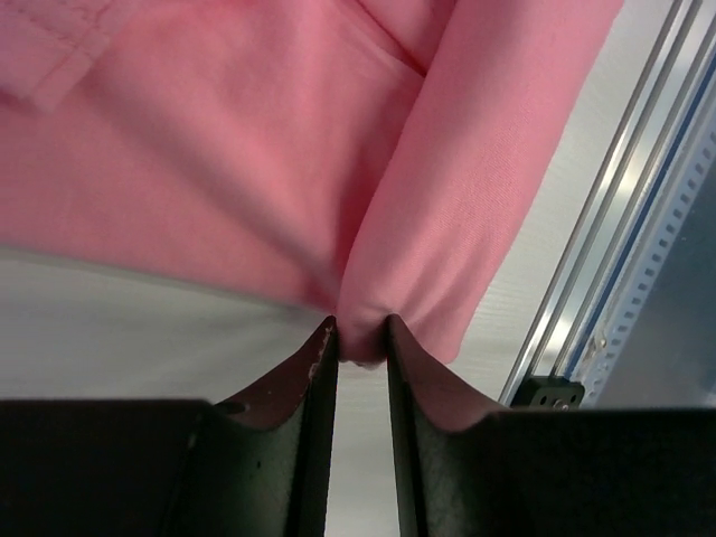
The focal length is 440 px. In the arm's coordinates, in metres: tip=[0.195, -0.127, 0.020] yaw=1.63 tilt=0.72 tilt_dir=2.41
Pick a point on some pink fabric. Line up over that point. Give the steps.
Pink fabric: pixel (333, 156)
Going straight down, the gripper lands at: (359, 325)
Error right in the picture ≈ 0.001 m
Error up in the picture ≈ 0.054 m
Picture right, in the arm's axes = (cos(yaw), sin(yaw)) = (cos(1.63), sin(1.63)) = (-0.059, 0.998)
Picture up, in the arm's axes = (-sin(yaw), cos(yaw)) = (-0.998, -0.059)
Move = error right × picture right + error up × picture up = 0.001 × (-0.059, 0.998) + 0.054 × (-0.998, -0.059) = (-0.054, -0.002) m
Target = tip + move = (0.195, -0.127) + (-0.054, -0.002) = (0.141, -0.129) m
Distance to move = √((-0.054)² + (-0.002)²) = 0.054 m
Already lined up (within 0.02 m)? 0.054 ≥ 0.02, so no
